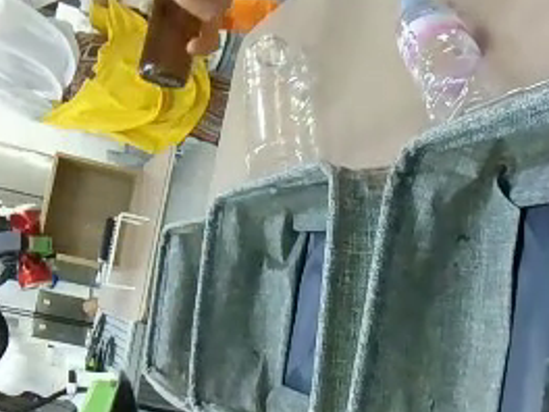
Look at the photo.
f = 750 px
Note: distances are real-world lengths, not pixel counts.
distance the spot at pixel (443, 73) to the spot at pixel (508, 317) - 19 centimeters
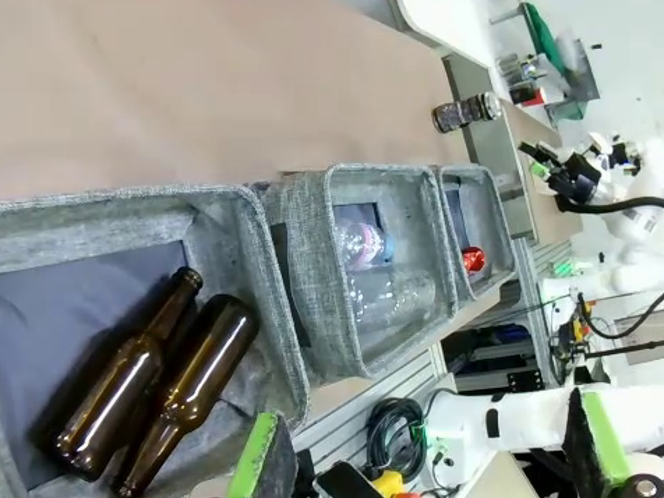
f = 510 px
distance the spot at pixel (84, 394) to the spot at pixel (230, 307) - 15 centimeters
